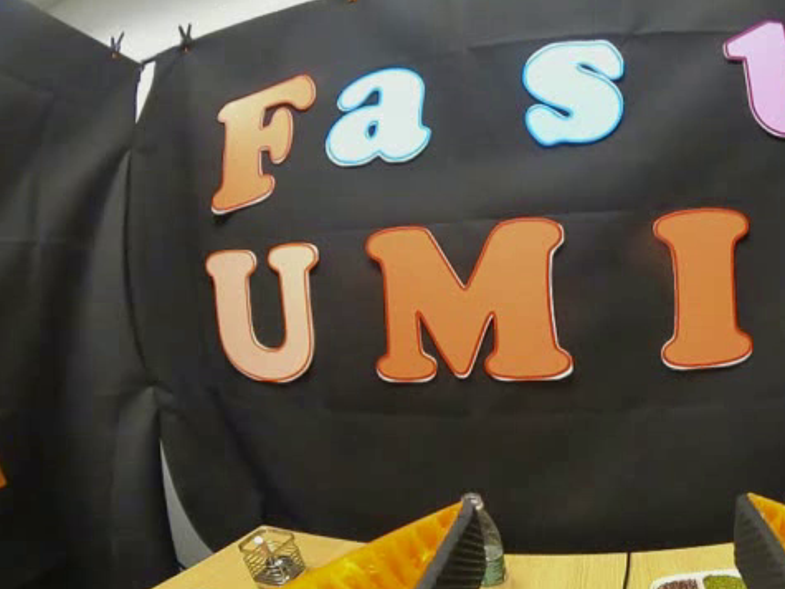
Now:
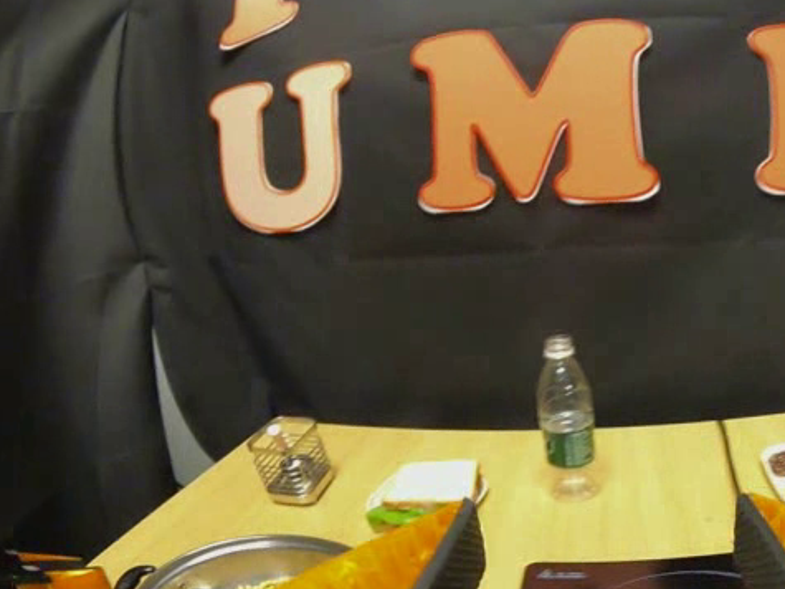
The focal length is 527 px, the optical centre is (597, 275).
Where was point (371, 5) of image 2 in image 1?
[334, 188]
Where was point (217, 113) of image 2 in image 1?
[212, 271]
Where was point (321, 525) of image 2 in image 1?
out of view
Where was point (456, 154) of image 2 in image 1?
[405, 335]
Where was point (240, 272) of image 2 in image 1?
[235, 405]
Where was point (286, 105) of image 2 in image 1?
[268, 275]
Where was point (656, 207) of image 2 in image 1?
[573, 383]
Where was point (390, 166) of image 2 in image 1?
[353, 339]
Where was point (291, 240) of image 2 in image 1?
[277, 388]
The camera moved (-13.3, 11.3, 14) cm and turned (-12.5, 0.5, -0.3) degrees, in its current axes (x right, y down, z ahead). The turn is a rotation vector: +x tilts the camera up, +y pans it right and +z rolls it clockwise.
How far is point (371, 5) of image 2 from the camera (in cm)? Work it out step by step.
Match in image 1: (334, 188)
Lens distortion: too large to triangulate
Depth by eye ≈ 66.9 cm
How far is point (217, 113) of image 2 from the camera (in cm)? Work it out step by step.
Match in image 1: (212, 271)
Lens distortion: too large to triangulate
Depth by eye ≈ 68.4 cm
